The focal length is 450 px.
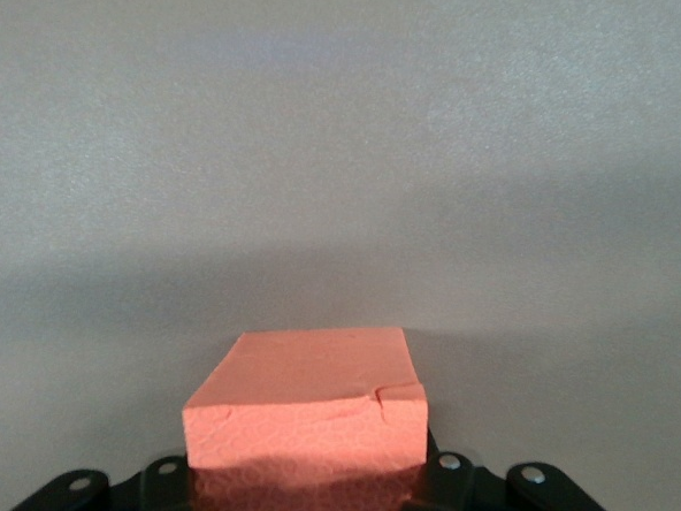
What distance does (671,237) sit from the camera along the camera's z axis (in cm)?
15.5

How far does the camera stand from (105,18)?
0.153 meters

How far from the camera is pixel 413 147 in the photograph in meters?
0.155

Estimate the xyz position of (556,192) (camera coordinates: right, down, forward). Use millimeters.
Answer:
(76, -22, 155)

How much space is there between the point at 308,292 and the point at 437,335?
0.165 ft

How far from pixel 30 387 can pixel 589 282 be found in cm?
21.5

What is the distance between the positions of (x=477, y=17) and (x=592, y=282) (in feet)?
0.332

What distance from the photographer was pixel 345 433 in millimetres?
104

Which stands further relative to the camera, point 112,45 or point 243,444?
point 112,45

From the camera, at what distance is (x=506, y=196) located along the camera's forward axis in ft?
0.511

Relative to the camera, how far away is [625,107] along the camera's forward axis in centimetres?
15.0

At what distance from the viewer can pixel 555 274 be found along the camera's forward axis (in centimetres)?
15.9

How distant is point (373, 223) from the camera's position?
0.159m

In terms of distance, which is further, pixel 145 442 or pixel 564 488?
pixel 145 442

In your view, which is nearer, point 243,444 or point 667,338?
point 243,444

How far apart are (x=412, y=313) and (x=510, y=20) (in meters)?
0.106

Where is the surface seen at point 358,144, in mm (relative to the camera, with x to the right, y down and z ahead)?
(6, -39, 156)

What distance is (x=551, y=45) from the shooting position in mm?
148

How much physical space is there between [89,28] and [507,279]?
171 mm

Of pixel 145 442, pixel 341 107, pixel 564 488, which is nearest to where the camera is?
pixel 564 488

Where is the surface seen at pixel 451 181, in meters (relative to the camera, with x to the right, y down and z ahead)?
(0.039, -0.026, 0.156)

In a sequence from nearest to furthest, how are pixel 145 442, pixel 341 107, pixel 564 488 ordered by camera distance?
pixel 564 488 → pixel 341 107 → pixel 145 442

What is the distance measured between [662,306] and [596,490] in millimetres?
76
